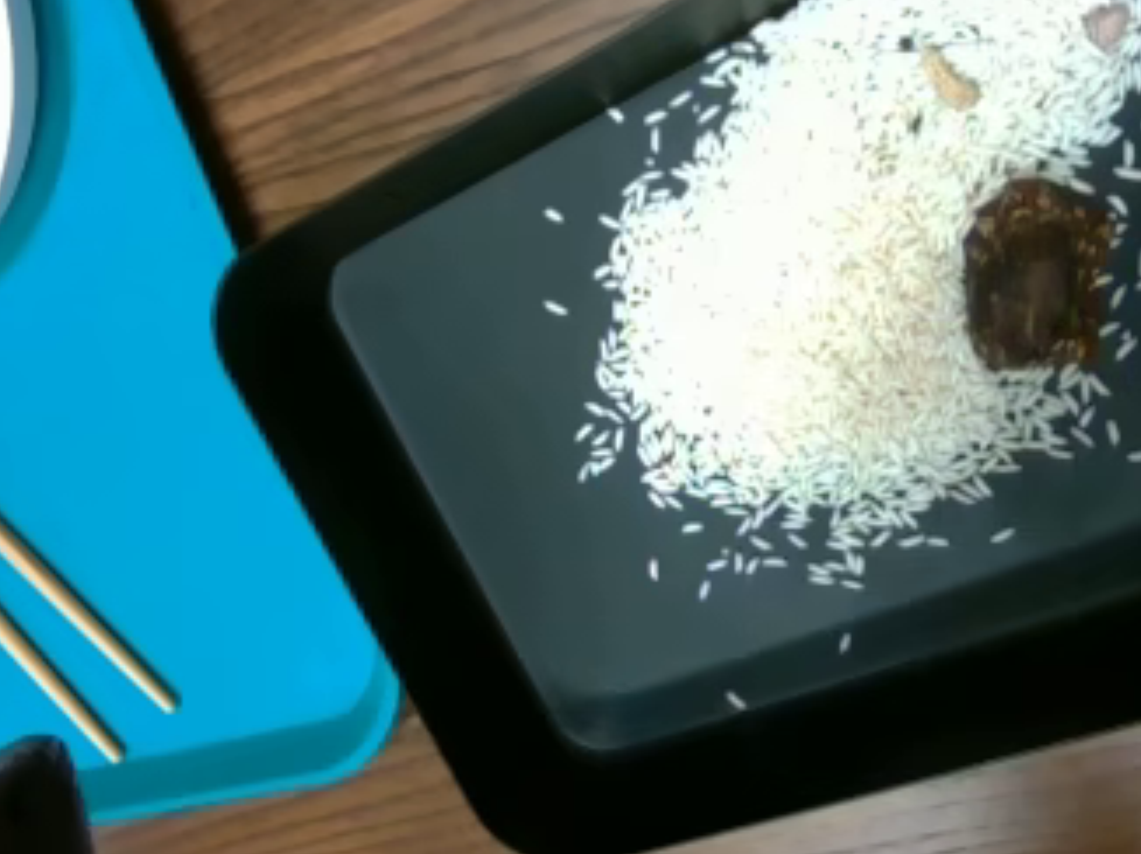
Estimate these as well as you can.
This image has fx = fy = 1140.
Measure the width of the brown scrap at column 1037, row 246 from the image.
about 1.1 inches
Please tell me how long the brown scrap at column 1037, row 246 is.
about 1.7 inches
